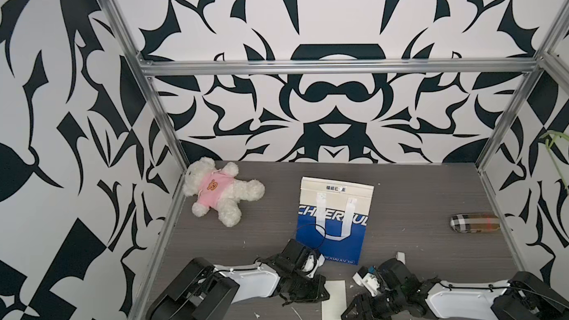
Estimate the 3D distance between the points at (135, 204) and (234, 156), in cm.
40.5
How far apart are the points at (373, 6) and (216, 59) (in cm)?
47.6
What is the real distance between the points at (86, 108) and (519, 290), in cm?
100.3
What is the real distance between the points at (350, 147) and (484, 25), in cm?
56.1
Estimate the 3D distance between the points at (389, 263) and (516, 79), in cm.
75.3
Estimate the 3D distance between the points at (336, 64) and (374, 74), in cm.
13.0
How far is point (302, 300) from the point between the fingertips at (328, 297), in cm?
9.9
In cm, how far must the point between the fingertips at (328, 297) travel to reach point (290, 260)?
21.7
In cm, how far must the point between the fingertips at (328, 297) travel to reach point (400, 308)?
21.8
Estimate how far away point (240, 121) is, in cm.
112.1
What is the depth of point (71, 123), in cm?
70.7
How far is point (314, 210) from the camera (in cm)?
86.4
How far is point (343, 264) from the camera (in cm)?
93.0
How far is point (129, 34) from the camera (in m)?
0.872
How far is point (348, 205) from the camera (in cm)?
84.2
